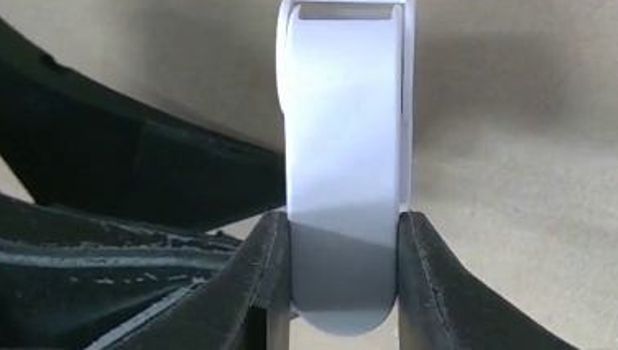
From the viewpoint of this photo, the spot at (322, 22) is 136 mm away.
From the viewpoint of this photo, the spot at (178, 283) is 167 mm away.
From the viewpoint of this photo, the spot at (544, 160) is 181 mm away.
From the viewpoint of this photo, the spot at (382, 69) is 132 mm away.
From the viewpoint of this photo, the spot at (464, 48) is 179 mm away.
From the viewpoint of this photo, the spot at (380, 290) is 141 mm away.
